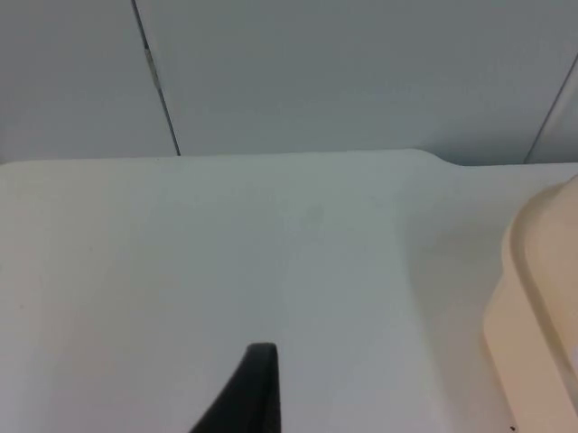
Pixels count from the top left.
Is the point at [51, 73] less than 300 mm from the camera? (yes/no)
no
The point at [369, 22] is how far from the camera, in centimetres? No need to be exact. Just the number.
49
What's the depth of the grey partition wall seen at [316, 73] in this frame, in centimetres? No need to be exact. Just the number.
54
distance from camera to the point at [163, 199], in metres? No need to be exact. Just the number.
0.59
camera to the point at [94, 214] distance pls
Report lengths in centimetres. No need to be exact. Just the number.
58
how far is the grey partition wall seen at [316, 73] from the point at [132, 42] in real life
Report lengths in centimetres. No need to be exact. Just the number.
17
